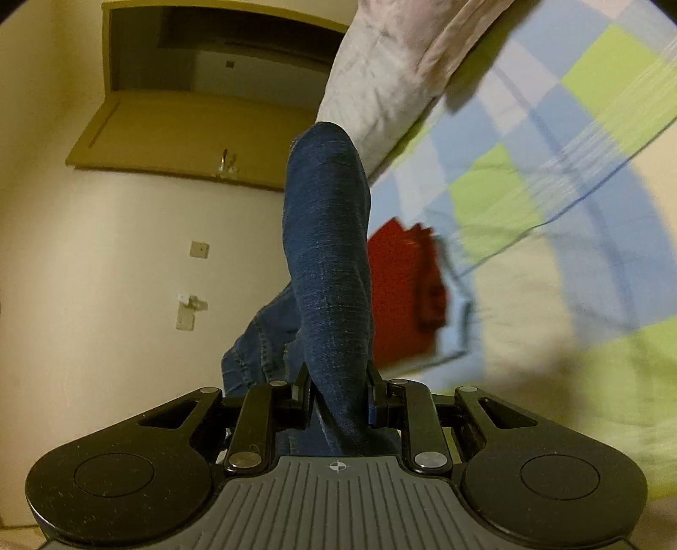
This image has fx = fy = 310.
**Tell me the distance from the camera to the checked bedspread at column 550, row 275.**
294 mm

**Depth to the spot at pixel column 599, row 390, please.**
213 mm

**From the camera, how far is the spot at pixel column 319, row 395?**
104 mm

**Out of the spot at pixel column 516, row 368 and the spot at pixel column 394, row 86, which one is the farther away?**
the spot at pixel column 394, row 86

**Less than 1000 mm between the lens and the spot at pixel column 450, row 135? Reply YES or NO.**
YES

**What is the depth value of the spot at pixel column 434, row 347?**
443 mm

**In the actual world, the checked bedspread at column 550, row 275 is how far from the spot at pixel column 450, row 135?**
334 mm

